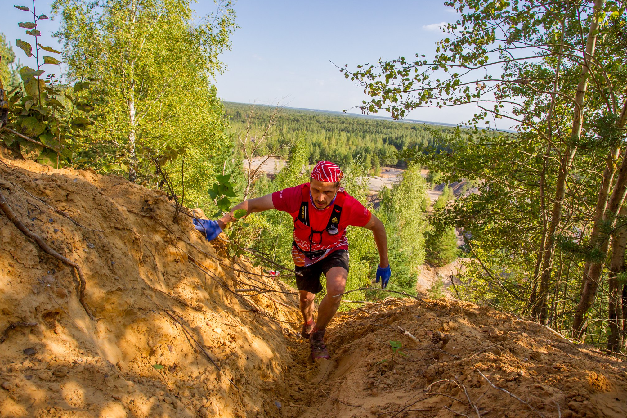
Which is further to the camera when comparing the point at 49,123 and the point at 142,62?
the point at 142,62

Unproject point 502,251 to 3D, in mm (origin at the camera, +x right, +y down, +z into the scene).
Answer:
(5475, 1235, 10095)

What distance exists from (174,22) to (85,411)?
15440 millimetres

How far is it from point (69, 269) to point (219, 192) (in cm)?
141

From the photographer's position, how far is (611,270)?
13.4ft

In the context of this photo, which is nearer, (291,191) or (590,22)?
(291,191)

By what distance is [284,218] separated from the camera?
20.5 meters

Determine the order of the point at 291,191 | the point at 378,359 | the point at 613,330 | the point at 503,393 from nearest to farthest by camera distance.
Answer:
1. the point at 503,393
2. the point at 378,359
3. the point at 291,191
4. the point at 613,330

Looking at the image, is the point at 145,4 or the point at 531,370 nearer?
the point at 531,370

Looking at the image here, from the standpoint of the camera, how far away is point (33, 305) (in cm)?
138

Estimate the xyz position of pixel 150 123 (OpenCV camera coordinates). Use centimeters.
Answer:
(-579, -304, 1236)

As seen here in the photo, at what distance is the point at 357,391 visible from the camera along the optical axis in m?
2.30

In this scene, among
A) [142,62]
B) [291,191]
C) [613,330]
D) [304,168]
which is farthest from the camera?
[304,168]

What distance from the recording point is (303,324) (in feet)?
12.2

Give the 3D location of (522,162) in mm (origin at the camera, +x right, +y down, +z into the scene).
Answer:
(3666, -816, 6102)

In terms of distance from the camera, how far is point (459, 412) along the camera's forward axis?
1695 mm

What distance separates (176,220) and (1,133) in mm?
1434

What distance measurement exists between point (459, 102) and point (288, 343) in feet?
12.3

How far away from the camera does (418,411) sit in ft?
6.02

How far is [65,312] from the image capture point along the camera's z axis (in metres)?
1.48

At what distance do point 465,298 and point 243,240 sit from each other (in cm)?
663

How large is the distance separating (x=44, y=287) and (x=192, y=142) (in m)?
12.6

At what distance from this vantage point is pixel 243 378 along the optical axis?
2147mm
